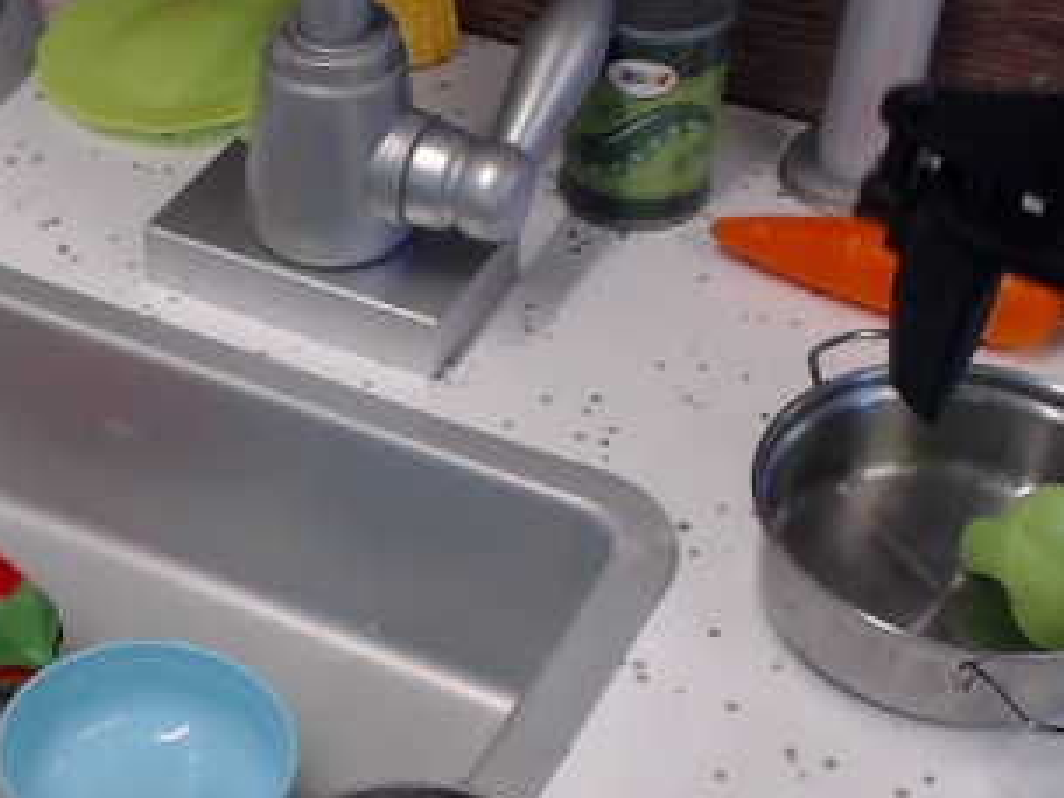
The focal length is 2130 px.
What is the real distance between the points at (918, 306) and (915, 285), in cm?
0.5
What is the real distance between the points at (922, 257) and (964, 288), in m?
0.010
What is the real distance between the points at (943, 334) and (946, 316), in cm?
0.5
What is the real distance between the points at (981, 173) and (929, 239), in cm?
1.6
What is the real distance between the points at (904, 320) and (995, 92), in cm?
4.8
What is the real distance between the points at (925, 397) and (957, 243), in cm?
4.3
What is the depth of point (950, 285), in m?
0.421
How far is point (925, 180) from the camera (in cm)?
42.5
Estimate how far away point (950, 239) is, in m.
0.413
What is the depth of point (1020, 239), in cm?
41.6
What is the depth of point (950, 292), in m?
0.422
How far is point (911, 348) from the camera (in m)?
0.439
